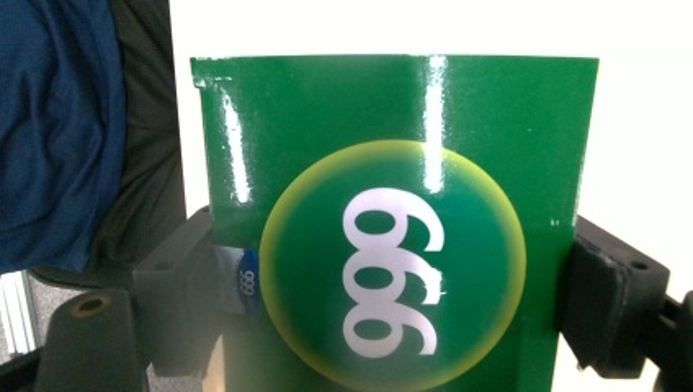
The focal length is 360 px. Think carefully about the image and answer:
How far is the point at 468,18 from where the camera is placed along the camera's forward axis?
11.31 inches

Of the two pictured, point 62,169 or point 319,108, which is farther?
point 62,169

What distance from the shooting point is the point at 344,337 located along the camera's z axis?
77mm

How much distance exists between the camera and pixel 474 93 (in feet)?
0.217

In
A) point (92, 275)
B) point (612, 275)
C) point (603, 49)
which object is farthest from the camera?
point (92, 275)

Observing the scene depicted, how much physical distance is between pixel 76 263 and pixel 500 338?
0.451 m

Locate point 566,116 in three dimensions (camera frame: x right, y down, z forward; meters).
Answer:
(0.042, -0.015, 0.067)

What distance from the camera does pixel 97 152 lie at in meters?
0.344

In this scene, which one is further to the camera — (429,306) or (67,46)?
(67,46)

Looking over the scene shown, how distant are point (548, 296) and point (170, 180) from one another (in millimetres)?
383

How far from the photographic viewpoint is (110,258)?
402mm

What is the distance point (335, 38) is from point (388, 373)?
27.5 centimetres

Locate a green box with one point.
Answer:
(393, 164)

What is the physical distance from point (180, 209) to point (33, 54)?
0.602 feet

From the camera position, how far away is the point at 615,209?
307 mm

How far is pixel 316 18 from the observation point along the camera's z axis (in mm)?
291

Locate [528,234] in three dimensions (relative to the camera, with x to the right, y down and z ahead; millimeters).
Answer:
(38, 8, 73)

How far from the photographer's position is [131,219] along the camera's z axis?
1.214 feet
